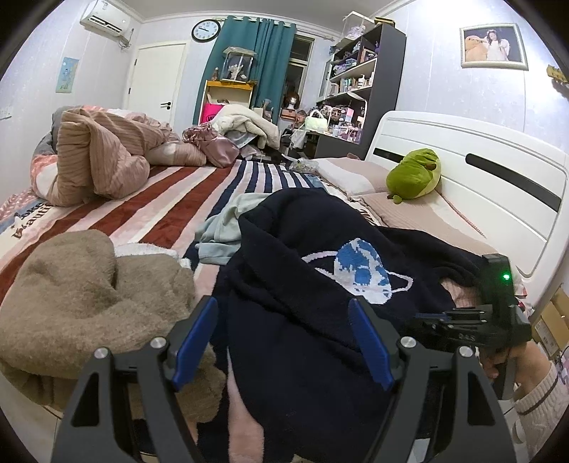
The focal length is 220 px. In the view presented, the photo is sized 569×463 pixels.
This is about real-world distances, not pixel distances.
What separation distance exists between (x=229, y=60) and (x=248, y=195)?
2796 mm

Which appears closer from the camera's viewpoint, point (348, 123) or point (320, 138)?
point (320, 138)

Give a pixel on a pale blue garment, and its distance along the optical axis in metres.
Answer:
(224,227), 0.408 metres

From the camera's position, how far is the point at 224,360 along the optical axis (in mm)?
208

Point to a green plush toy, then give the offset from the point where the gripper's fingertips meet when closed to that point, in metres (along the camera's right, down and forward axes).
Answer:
(414, 174), offset (0.530, -0.300, 0.603)

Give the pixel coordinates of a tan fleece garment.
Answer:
(82,303)

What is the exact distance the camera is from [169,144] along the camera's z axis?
85.5 centimetres

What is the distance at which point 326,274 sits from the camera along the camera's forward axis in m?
0.35

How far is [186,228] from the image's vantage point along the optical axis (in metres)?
0.45

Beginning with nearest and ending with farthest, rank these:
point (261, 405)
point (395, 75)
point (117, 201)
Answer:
point (261, 405), point (117, 201), point (395, 75)

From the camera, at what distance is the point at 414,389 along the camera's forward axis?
0.165ft

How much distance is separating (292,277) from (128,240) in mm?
325

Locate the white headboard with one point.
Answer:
[480,185]

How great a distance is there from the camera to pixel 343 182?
104.3 cm

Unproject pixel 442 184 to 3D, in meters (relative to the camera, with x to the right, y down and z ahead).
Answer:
(0.779, -0.271, 0.832)

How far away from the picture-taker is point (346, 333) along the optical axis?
26.5cm

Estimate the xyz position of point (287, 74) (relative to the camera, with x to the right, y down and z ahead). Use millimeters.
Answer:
(65, -2364, 2459)

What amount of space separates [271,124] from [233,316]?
193.8cm

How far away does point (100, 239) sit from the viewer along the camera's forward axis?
0.719 feet

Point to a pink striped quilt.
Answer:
(100, 160)

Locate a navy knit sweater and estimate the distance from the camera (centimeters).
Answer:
[302, 313], 28.2 centimeters

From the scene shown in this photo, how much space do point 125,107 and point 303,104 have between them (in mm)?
2727

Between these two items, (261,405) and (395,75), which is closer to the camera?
(261,405)
